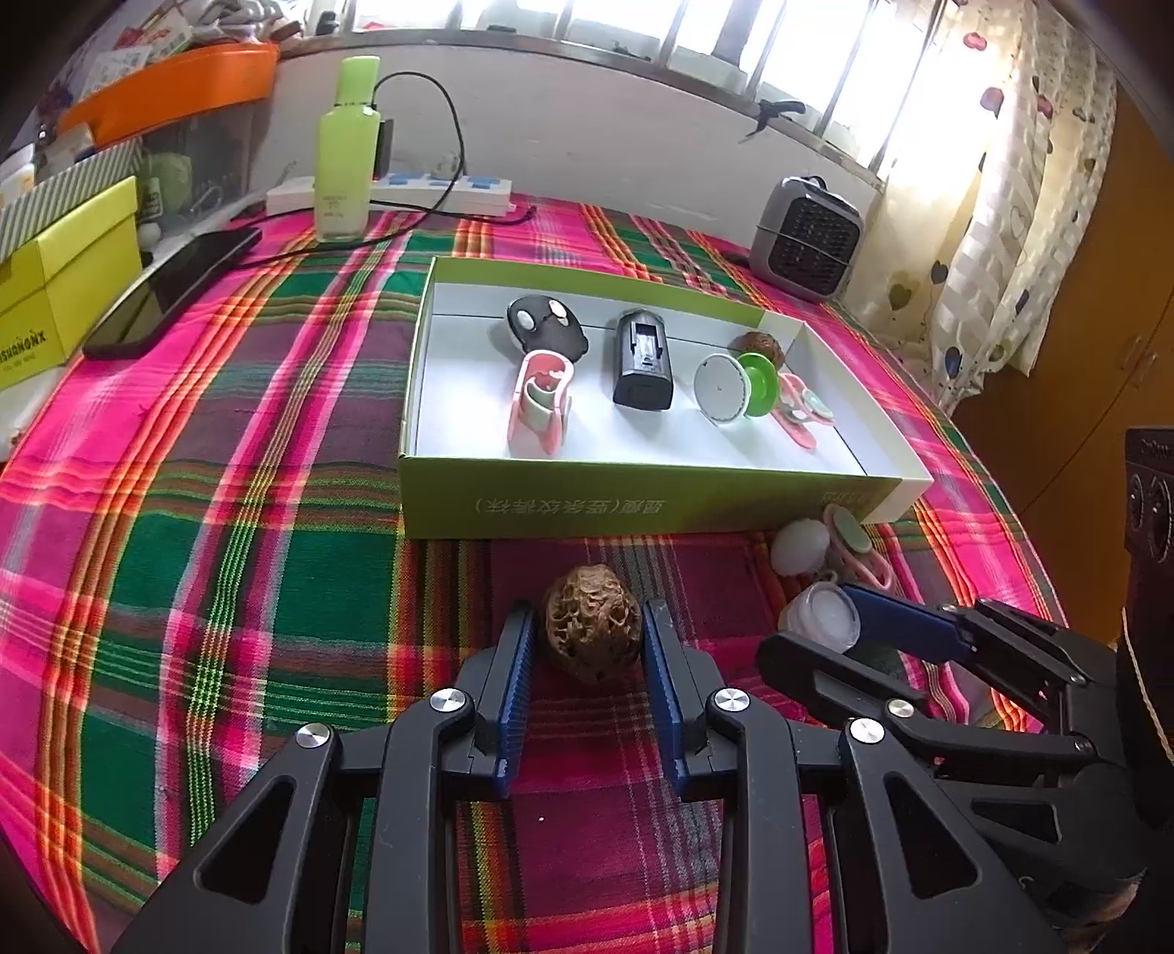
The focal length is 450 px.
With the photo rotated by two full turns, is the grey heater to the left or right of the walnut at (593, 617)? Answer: right
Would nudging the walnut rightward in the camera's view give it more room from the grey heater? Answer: no
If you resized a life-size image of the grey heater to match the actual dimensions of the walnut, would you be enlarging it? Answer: no
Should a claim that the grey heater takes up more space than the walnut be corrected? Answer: no
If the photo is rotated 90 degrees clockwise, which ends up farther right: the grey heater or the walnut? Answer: the grey heater
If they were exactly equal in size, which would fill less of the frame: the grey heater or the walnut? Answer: the grey heater
